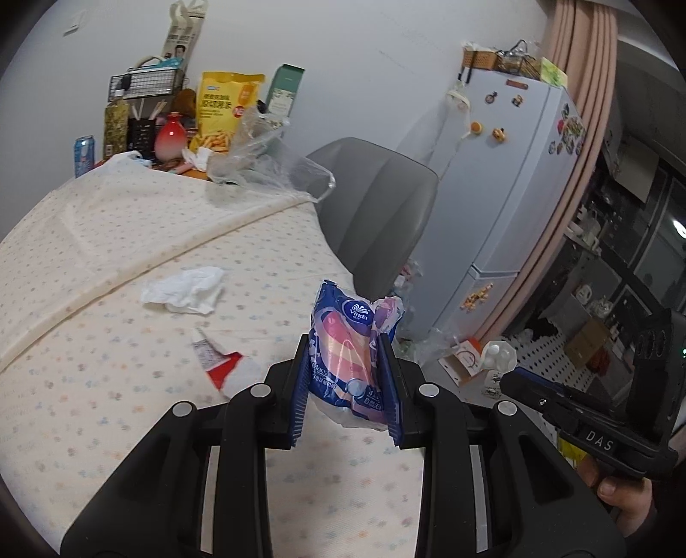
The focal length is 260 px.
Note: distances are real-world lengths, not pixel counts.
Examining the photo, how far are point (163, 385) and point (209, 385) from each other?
0.147ft

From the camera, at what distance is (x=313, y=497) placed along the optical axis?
0.482 ft

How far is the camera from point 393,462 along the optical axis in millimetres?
188

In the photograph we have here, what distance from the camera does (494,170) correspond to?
0.86 metres

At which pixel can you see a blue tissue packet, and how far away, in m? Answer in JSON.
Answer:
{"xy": [350, 339], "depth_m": 0.112}

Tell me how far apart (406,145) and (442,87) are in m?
0.36

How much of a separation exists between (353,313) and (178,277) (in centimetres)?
21.0

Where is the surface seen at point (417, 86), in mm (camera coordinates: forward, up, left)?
(932, 845, -337)

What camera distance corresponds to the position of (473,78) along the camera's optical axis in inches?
33.35

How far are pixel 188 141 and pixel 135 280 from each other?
0.62 m

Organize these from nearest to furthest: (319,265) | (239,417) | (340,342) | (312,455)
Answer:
1. (239,417)
2. (340,342)
3. (312,455)
4. (319,265)

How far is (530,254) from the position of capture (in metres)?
1.11

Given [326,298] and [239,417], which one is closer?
[239,417]

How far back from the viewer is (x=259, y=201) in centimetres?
48.3

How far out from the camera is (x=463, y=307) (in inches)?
43.12

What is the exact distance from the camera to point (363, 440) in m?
0.20

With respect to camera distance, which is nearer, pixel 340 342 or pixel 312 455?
pixel 340 342

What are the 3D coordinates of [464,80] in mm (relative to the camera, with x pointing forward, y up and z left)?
(882, 907, -564)
